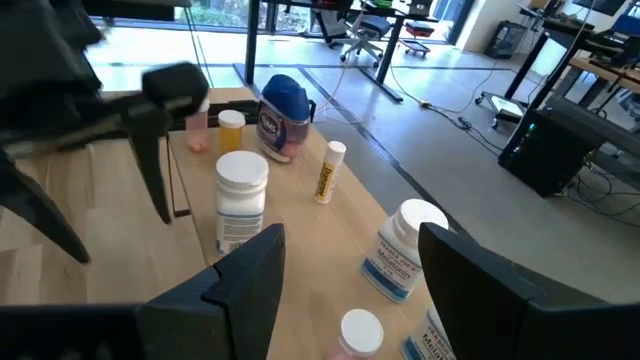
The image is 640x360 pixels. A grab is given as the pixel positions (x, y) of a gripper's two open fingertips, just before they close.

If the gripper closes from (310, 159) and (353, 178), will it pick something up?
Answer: Yes

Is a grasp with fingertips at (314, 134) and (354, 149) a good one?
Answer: No

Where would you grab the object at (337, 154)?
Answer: [[311, 164], [349, 175]]

